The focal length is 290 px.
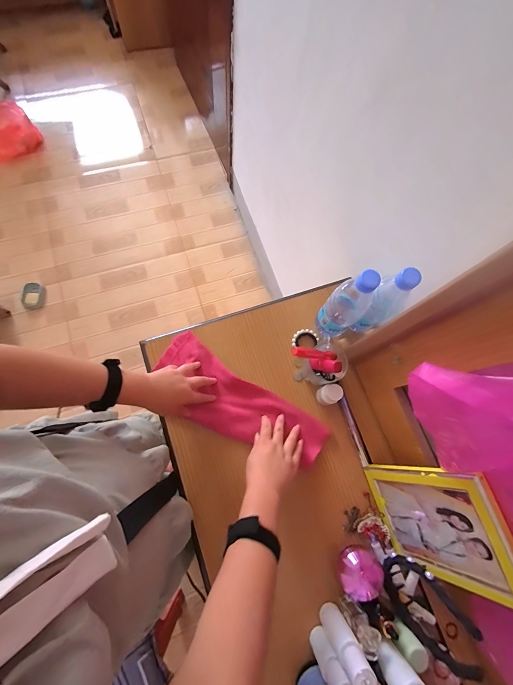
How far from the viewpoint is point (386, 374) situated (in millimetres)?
496

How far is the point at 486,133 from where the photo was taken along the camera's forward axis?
0.481 meters

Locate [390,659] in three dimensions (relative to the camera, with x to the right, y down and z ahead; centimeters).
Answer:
(19.7, 46.7, 43.1)

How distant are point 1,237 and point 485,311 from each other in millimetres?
1915

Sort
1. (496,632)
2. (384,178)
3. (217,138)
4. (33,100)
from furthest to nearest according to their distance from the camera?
(33,100) > (217,138) > (384,178) > (496,632)

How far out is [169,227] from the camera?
1.493 metres

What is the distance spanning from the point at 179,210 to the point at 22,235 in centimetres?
75.9

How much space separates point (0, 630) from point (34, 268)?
64.34 inches

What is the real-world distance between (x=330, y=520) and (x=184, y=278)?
46.11 inches

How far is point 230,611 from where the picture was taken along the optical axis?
301 mm

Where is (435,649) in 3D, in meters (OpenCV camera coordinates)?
(0.269, 0.462, 0.441)

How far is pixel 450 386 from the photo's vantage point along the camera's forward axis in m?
0.274

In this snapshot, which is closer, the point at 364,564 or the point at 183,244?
the point at 364,564

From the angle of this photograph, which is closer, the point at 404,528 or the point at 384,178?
the point at 404,528

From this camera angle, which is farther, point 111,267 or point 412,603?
point 111,267

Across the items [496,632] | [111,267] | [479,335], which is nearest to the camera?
[479,335]

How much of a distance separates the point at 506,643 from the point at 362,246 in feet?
2.277

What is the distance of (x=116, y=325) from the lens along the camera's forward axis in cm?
132.8

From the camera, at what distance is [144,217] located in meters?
1.488

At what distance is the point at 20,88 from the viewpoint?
1.787 m

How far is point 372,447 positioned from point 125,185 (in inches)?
65.87

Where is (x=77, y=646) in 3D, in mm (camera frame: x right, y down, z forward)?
(-110, 187, 180)

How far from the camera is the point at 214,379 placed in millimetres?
571
